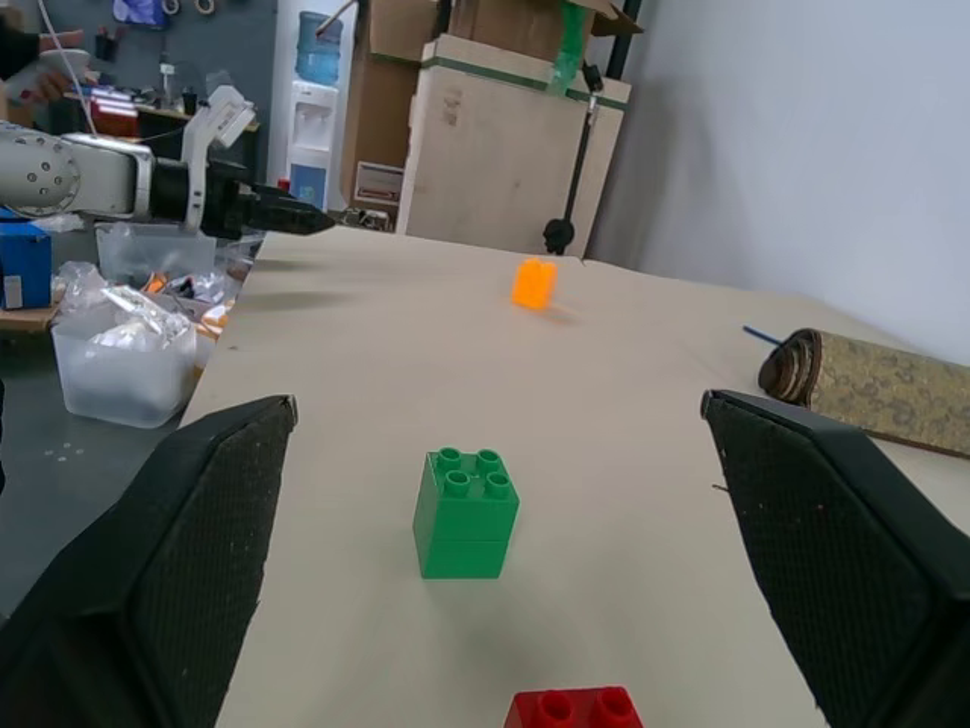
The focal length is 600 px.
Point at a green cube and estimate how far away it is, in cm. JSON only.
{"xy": [464, 514], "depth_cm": 22.5}
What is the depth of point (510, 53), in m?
1.24
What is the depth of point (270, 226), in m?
0.51
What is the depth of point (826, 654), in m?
0.07
